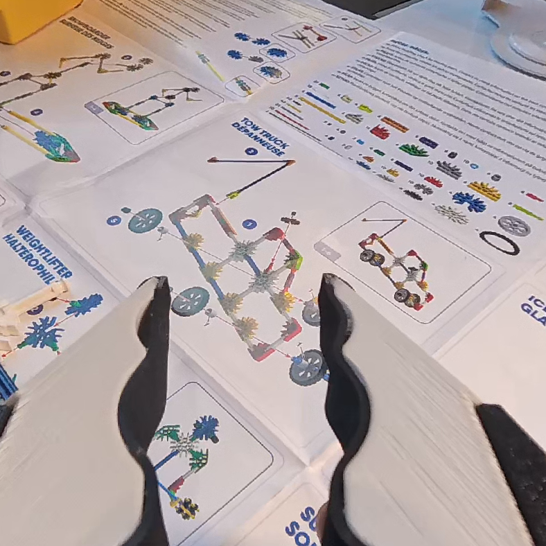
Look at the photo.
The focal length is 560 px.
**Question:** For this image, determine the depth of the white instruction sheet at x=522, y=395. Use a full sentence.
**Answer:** The white instruction sheet at x=522, y=395 is at a depth of 20.9cm.

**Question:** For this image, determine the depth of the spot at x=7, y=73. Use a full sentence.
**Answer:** The spot at x=7, y=73 is at a depth of 36.3cm.

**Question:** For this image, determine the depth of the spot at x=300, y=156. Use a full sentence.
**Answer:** The spot at x=300, y=156 is at a depth of 31.6cm.

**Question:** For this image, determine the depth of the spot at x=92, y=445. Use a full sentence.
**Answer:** The spot at x=92, y=445 is at a depth of 8.0cm.

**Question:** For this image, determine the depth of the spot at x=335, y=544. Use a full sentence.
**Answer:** The spot at x=335, y=544 is at a depth of 7.0cm.

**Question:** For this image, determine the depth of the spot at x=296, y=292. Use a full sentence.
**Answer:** The spot at x=296, y=292 is at a depth of 24.2cm.

